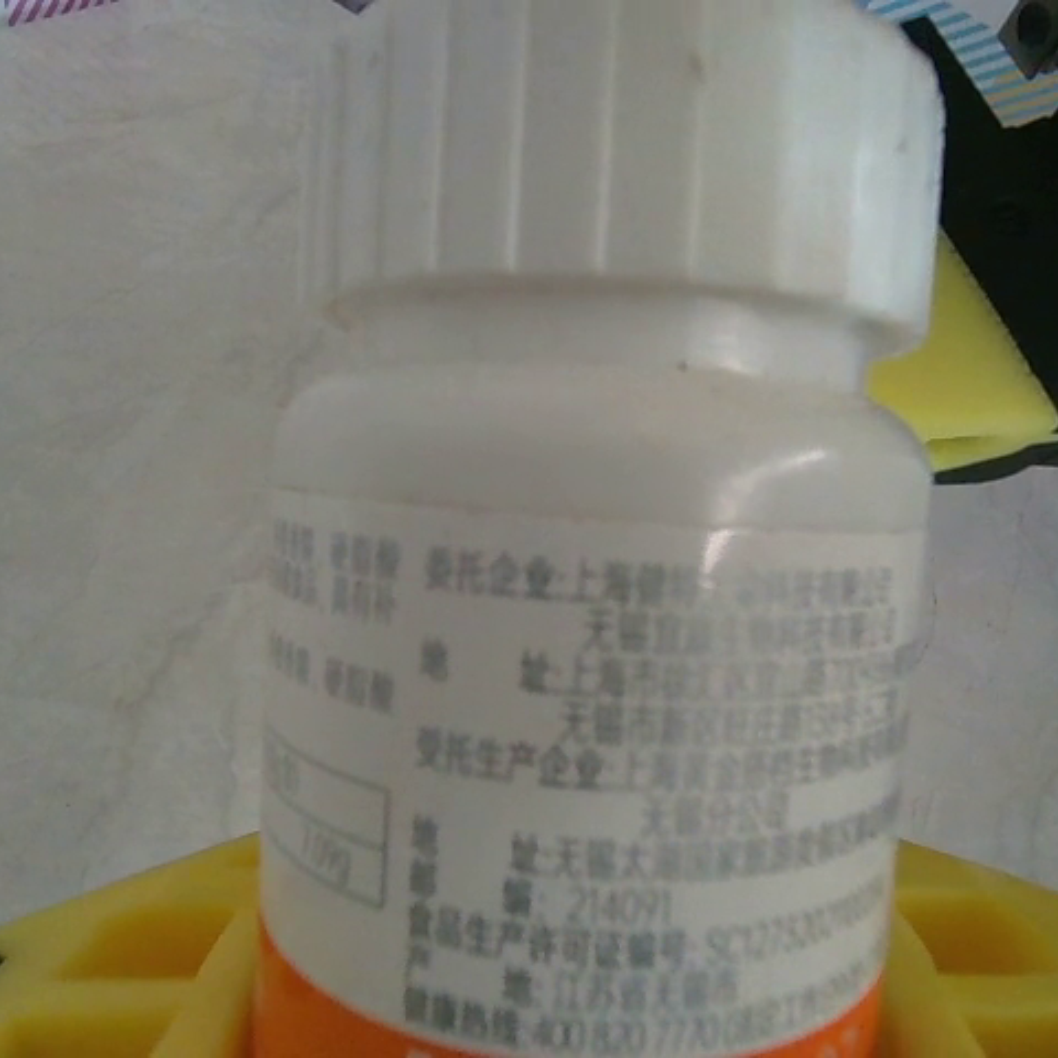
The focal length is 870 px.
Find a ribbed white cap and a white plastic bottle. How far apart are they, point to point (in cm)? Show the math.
Ribbed white cap: at (743, 148), depth: about 5.0 cm
White plastic bottle: at (596, 574), depth: about 4.8 cm
Gap across the image: about 2.6 cm
Depth gap = 5.0 - 4.8 = 0.2 cm
Straight-line distance = sqrt(gap across the image^2 + depth gap^2) = sqrt(2.6^2 + 0.2^2) = 2.6 cm
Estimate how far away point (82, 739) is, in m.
0.272
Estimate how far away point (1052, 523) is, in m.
0.505
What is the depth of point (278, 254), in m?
0.435
